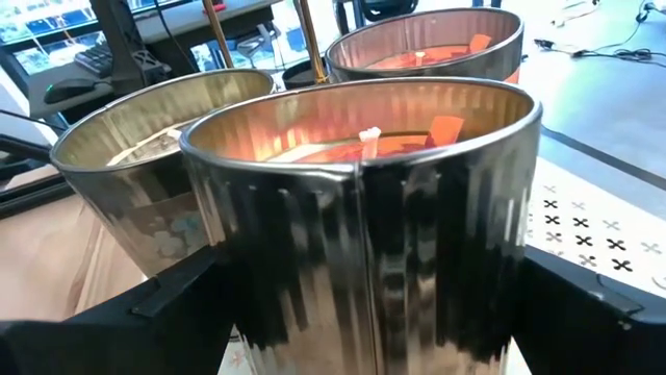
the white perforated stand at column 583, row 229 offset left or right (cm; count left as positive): -9.6
